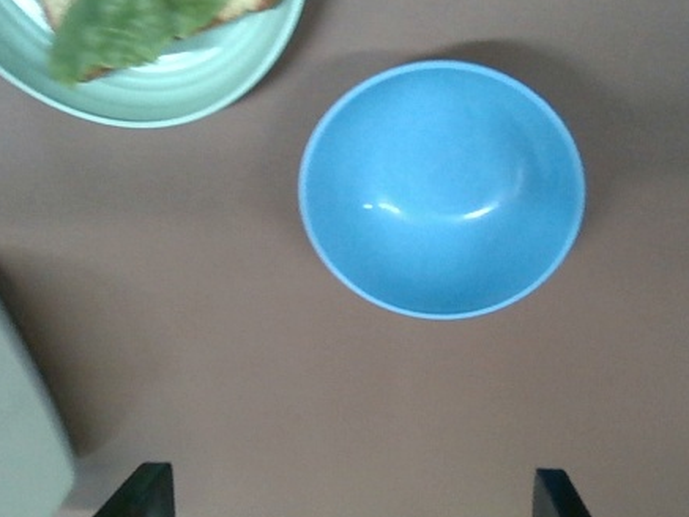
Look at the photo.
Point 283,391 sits 45.0 cm from the camera.
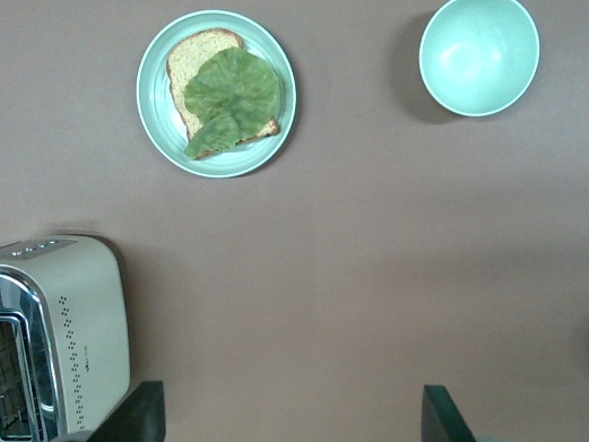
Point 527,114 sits 54.6 cm from the camera.
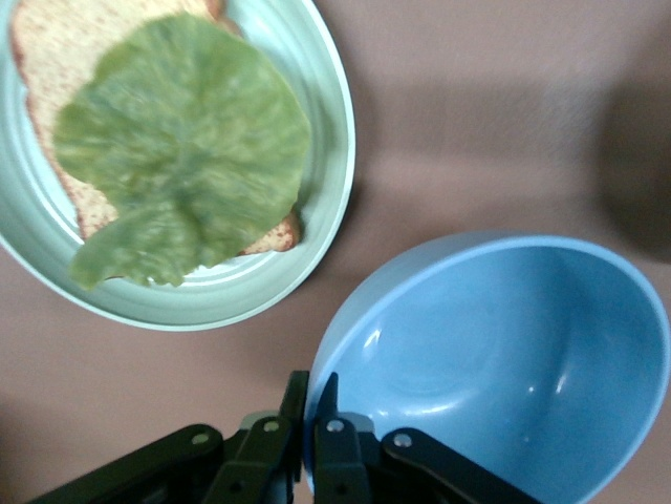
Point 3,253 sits 24.4 cm from the camera.
